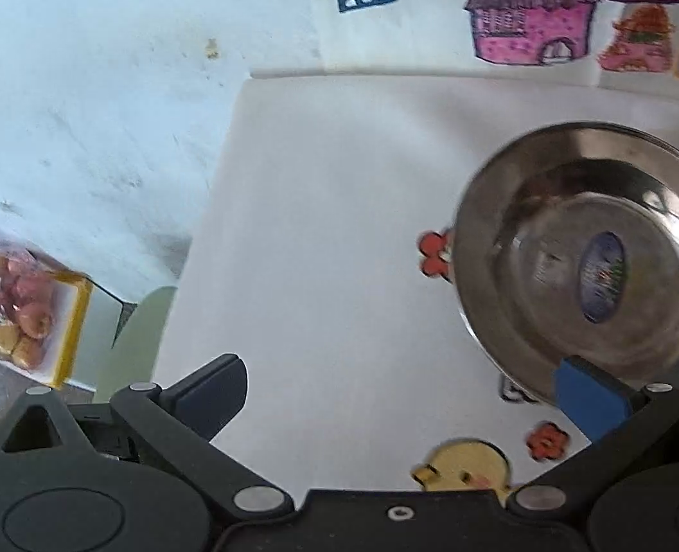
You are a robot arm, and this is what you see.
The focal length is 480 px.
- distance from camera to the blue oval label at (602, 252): 9 inches
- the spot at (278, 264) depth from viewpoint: 10 inches
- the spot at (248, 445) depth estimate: 9 inches
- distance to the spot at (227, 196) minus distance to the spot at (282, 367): 2 inches
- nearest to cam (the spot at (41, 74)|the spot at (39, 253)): the spot at (41, 74)
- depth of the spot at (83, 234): 27 inches
